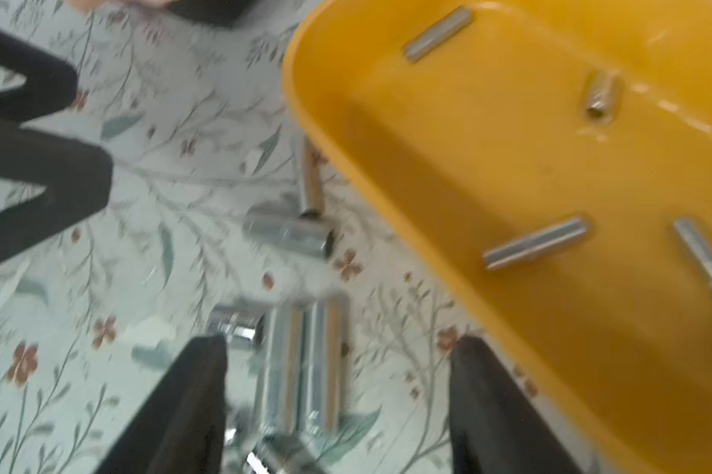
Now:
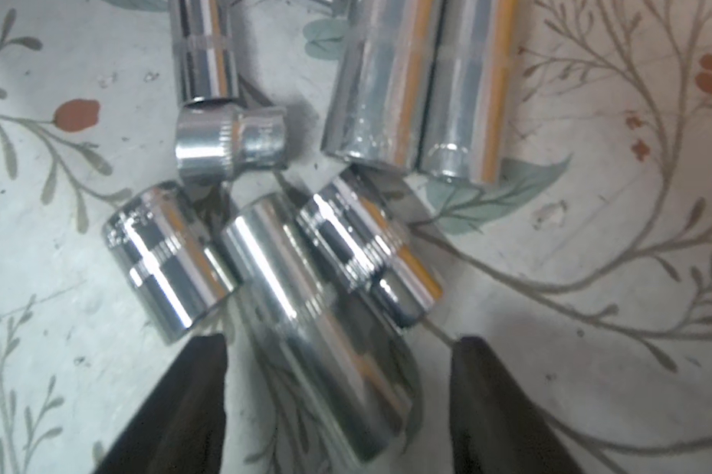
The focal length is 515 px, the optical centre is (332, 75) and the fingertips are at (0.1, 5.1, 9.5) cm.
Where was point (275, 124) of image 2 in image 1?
[232, 422]
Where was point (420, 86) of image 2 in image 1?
[294, 386]
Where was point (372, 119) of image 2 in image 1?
[272, 410]
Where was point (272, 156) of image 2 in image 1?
[232, 440]
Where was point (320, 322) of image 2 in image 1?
out of view
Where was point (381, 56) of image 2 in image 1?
[273, 375]
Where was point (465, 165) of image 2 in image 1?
[315, 424]
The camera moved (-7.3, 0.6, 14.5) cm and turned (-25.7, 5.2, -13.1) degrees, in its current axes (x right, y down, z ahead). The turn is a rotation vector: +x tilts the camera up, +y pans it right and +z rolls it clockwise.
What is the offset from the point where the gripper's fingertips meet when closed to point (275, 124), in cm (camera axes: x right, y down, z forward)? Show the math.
Match in image 1: (232, 422)
Lens distortion: small
Corrected for the turn = (232, 422) rotated by (25.7, -5.2, 13.1) degrees = (160, 125)
Disparity in x = 160 − 275 = -115 px
Pixels from centre = 160 − 332 = -172 px
Depth = (focal length × move right − pixels from centre × move ahead) / disparity = (515 × (-7.3) − (-172) × 14.5) / (-115) = (-3759.5 − (-2494)) / (-115) = -1265.5 / (-115) = 11.0 cm
Right of the camera = (x − centre x) × depth / focal length = (275 − 332) × 11.0 / 515 = -1.2 cm
Down from the camera = (y − centre y) × depth / focal length = (124 − 75) × 11.0 / 515 = 1.0 cm
Offset = (right, down, depth) − fingertips = (-1.2, 1.0, 11.0) − (0.1, 5.1, 9.5) = (-1.3, -4.1, 1.5) cm
Between the fingers? no
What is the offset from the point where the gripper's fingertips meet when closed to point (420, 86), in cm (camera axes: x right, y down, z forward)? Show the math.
Match in image 1: (294, 386)
Lens distortion: small
Corrected for the turn = (294, 386) rotated by (25.7, -5.2, 13.1) degrees = (218, 109)
Disparity in x = 218 − 420 = -202 px
Pixels from centre = 218 − 332 = -114 px
Depth = (focal length × move right − pixels from centre × move ahead) / disparity = (515 × (-7.3) − (-114) × 14.5) / (-202) = (-3759.5 − (-1653)) / (-202) = -2106.5 / (-202) = 10.4 cm
Right of the camera = (x − centre x) × depth / focal length = (420 − 332) × 10.4 / 515 = 1.8 cm
Down from the camera = (y − centre y) × depth / focal length = (86 − 75) × 10.4 / 515 = 0.2 cm
Offset = (right, down, depth) − fingertips = (1.8, 0.2, 10.4) − (0.1, 5.1, 9.5) = (1.7, -4.9, 0.9) cm
Between the fingers? no
